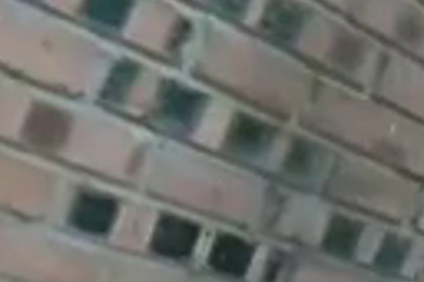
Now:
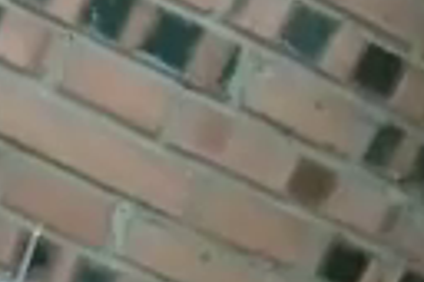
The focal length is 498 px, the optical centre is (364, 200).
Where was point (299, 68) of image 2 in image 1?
[24, 6]
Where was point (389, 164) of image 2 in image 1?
[127, 100]
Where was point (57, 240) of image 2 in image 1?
out of view
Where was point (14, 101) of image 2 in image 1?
out of view
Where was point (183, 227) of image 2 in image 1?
out of view
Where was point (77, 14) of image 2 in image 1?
out of view
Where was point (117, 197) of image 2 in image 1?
out of view
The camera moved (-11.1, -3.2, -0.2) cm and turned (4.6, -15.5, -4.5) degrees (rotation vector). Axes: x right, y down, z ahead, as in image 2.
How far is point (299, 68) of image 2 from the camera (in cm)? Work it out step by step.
Match in image 1: (24, 6)
Lens distortion: too large to triangulate
Depth: about 45.1 cm
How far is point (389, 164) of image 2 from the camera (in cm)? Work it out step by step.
Match in image 1: (127, 100)
Lens distortion: too large to triangulate
Depth: about 48.1 cm
